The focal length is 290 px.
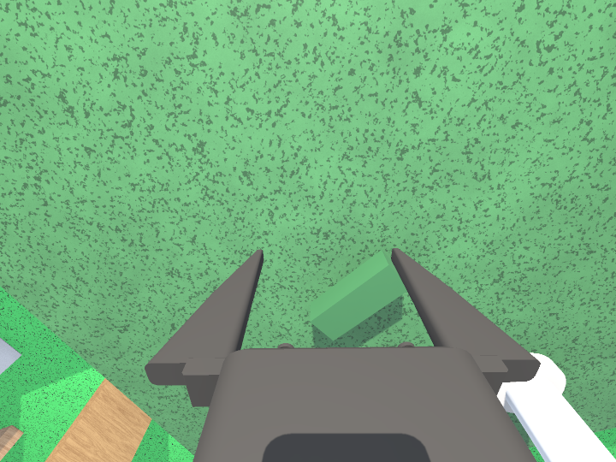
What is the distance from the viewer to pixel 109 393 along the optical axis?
1192 mm

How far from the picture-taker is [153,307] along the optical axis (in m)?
0.328

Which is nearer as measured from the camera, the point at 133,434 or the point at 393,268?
the point at 393,268

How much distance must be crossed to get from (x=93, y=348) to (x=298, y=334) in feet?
0.836

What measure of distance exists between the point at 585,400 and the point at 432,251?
0.344 metres

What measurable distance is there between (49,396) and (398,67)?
2.157m

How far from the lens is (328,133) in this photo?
245 mm

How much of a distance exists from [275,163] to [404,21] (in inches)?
5.67

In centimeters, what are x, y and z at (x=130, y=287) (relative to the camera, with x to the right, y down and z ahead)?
(-19.5, 6.2, 31.5)

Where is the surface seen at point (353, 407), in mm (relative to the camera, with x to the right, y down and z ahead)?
(10, 38, 61)

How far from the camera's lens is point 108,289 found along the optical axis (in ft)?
1.040

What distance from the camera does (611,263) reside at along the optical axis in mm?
300

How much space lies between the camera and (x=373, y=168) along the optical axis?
25.8 cm

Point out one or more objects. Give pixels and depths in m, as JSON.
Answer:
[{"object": "block", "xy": [357, 296], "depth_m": 0.283}]

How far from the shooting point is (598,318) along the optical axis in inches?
13.05

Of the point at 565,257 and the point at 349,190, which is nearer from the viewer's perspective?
the point at 349,190

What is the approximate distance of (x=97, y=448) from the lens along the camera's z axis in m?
1.077

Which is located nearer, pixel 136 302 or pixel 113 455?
pixel 136 302
